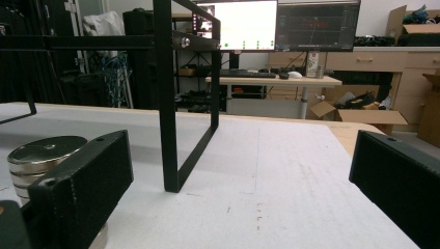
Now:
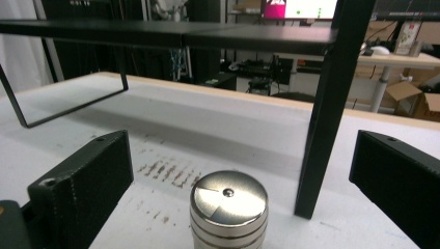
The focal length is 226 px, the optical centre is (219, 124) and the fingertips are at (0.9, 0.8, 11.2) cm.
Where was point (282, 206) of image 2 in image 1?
[156, 187]
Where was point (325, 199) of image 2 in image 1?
[199, 178]
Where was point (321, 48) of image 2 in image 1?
[150, 40]
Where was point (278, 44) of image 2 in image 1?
[122, 39]
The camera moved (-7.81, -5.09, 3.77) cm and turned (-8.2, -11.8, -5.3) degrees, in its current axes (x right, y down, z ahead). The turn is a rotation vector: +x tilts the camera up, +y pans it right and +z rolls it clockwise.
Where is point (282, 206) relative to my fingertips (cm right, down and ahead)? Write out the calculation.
Match in image 1: (156, 187)
Lens distortion: small
Without the rotation = (156, 187) rotated by (8.2, 11.8, 5.3) degrees = (201, 148)
Parallax in x = 201 - 282 = -81 px
Pixels from centre = 201 - 219 = -18 px
Depth = (focal length · move right - pixels from centre · move ahead) / parallax = (226 · (-7.81) - (-18) · 3.77) / (-81) = (-1765.06 - (-67.86)) / (-81) = -1697.2 / (-81) = 21.0 cm
Right of the camera = (x - centre x) · depth / focal length = (282 - 219) · 21.0 / 226 = 5.9 cm
Down from the camera = (y - centre y) · depth / focal length = (206 - 124) · 21.0 / 226 = 7.6 cm
From the fingertips = (right, down, depth) - fingertips = (5.9, 7.6, 21.0) - (0.9, 0.8, 11.2) = (5.0, 6.8, 9.8) cm
Between the fingers? no
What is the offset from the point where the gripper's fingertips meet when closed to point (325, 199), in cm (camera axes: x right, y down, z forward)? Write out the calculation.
Match in image 1: (199, 178)
Lens distortion: small
Without the rotation = (199, 178) rotated by (8.2, 11.8, 5.3) degrees = (242, 145)
Parallax in x = 242 - 325 = -83 px
Pixels from centre = 242 - 219 = 23 px
Depth = (focal length · move right - pixels from centre · move ahead) / parallax = (226 · (-7.81) - 23 · 3.77) / (-83) = (-1765.06 - 86.71) / (-83) = -1851.77 / (-83) = 22.3 cm
Right of the camera = (x - centre x) · depth / focal length = (325 - 219) · 22.3 / 226 = 10.5 cm
Down from the camera = (y - centre y) · depth / focal length = (199 - 124) · 22.3 / 226 = 7.4 cm
From the fingertips = (right, down, depth) - fingertips = (10.5, 7.4, 22.3) - (0.9, 0.8, 11.2) = (9.6, 6.6, 11.1) cm
Between the fingers? no
